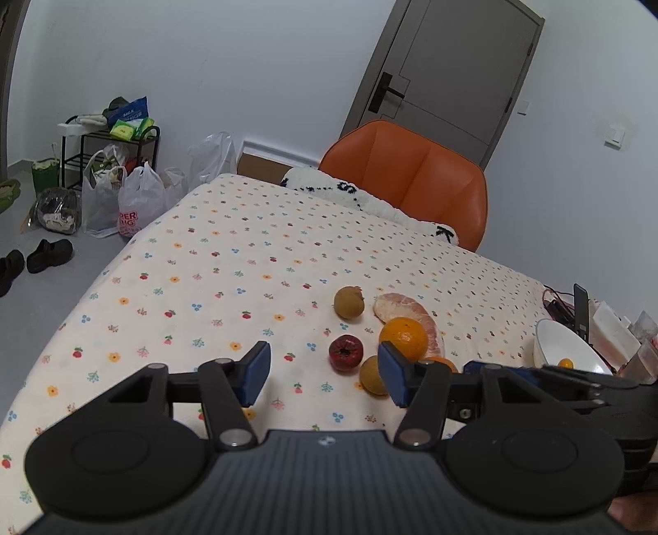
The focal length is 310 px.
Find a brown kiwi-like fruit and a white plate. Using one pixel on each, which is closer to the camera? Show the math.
Brown kiwi-like fruit: at (348, 299), depth: about 25.0 cm
White plate: at (556, 342), depth: about 32.1 cm
Comparison: 25.0 < 32.1
Closer to the camera: brown kiwi-like fruit
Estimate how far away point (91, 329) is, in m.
0.15
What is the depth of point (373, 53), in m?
1.27
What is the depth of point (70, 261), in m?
1.04
